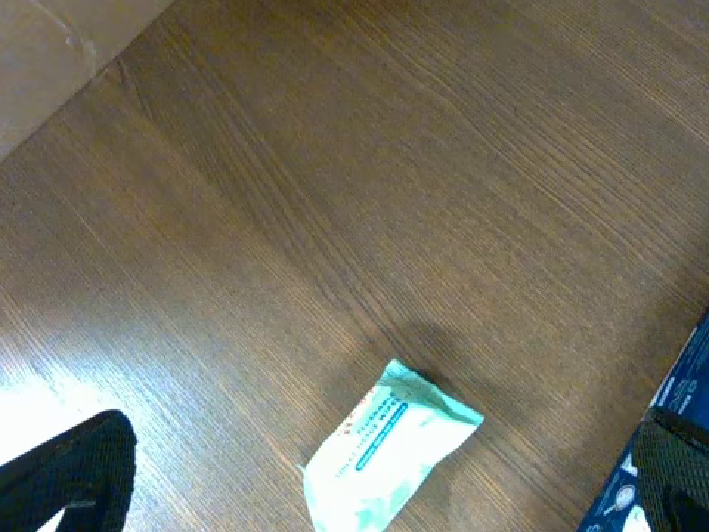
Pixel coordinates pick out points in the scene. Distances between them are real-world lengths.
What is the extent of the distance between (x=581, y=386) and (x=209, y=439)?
0.27m

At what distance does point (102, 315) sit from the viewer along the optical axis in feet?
1.31

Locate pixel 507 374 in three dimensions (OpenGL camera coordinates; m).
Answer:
(0.106, -0.075, -0.323)

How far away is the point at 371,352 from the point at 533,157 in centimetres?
18.9

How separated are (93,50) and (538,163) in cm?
38.7

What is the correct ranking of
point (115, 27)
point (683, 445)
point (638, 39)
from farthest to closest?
point (115, 27)
point (638, 39)
point (683, 445)

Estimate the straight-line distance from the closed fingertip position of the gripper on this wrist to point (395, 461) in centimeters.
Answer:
21.2

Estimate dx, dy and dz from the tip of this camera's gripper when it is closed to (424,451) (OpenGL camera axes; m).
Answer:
(0.034, -0.079, -0.193)

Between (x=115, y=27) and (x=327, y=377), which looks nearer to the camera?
(x=327, y=377)

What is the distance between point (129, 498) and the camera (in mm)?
85

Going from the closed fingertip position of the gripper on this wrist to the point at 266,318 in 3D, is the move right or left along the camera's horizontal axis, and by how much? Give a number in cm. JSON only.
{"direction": "left", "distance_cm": 7.4}

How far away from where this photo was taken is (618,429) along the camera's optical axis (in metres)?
0.08

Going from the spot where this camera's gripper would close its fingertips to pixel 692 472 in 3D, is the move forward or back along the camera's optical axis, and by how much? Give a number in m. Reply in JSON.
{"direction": "back", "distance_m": 0.032}

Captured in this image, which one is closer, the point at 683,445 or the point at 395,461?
the point at 683,445

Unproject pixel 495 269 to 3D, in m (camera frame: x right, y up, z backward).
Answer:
(0.102, -0.003, -0.339)

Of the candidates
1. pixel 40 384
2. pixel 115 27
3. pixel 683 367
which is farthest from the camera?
pixel 115 27

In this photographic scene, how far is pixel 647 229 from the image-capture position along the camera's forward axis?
0.32 m

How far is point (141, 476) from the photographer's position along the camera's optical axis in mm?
87

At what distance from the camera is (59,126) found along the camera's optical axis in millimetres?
447

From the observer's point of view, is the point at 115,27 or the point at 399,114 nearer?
the point at 399,114

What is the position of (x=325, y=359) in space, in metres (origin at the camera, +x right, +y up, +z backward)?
(-0.020, -0.068, -0.352)

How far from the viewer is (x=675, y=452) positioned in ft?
0.22

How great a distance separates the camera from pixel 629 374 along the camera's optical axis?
0.30m

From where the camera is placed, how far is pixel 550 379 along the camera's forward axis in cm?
31.6

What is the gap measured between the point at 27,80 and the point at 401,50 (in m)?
0.31

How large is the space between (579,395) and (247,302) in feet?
0.82

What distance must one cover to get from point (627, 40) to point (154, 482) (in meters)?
0.42
